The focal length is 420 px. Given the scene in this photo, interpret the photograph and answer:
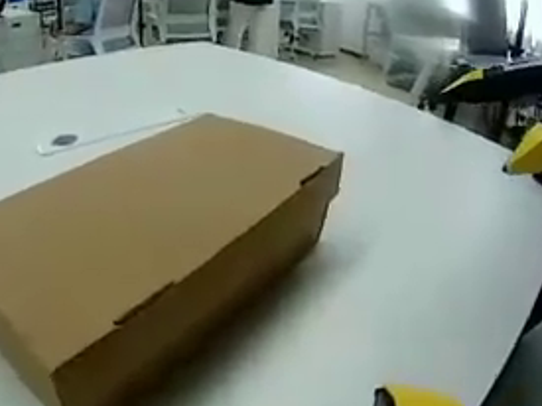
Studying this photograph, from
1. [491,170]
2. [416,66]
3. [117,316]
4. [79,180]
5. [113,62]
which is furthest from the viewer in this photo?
[416,66]

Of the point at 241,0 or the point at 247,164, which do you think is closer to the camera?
the point at 247,164

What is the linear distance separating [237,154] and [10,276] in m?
0.212

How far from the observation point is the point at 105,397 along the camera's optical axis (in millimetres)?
199

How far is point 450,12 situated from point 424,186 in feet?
13.729

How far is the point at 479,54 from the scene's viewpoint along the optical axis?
964 mm

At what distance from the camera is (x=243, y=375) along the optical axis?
27.3 cm

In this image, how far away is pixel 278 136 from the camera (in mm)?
394

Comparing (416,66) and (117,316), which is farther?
(416,66)

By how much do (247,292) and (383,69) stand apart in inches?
177.66

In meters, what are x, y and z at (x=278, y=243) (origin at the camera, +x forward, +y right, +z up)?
(0.317, 0.006, -0.031)

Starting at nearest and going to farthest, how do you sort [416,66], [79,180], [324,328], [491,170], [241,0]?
1. [79,180]
2. [324,328]
3. [491,170]
4. [416,66]
5. [241,0]

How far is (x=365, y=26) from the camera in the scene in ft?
14.814

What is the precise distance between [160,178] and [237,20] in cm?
353.1

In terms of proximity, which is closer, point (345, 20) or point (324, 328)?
point (324, 328)

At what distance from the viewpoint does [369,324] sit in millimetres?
330

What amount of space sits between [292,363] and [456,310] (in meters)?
0.172

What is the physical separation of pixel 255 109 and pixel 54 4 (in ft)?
10.726

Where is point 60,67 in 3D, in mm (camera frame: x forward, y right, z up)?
(938, -534, 357)

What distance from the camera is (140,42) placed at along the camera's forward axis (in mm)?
3094

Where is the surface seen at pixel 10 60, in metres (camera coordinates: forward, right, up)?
(2.396, -1.794, 1.038)

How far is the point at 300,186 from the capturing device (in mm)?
314

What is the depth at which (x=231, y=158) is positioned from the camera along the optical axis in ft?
1.133
